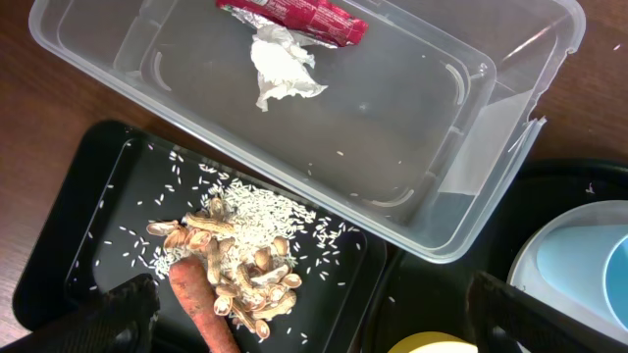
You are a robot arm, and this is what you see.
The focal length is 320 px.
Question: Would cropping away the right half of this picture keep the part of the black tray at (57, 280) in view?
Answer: yes

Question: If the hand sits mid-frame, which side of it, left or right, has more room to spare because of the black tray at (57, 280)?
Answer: right

